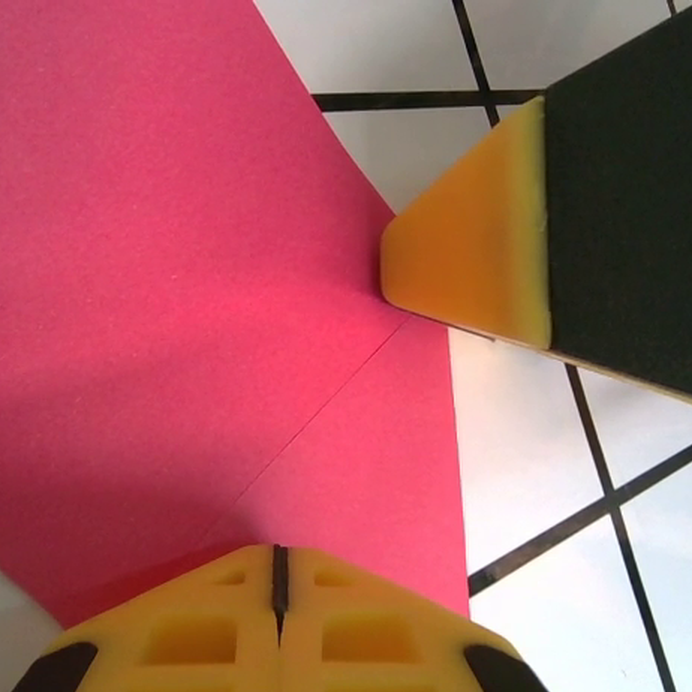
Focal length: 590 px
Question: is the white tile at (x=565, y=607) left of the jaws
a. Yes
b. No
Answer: b

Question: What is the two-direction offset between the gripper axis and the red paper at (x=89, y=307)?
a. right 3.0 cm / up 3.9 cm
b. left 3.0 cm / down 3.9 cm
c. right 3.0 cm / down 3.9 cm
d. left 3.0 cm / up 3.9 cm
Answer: d

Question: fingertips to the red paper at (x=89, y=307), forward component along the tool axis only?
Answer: 1.7 cm

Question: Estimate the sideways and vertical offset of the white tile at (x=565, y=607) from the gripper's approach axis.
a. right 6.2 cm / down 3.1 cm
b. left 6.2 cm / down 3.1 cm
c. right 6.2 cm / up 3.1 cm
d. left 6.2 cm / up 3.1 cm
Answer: a

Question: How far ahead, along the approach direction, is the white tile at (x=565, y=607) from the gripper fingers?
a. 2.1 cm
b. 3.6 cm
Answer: a

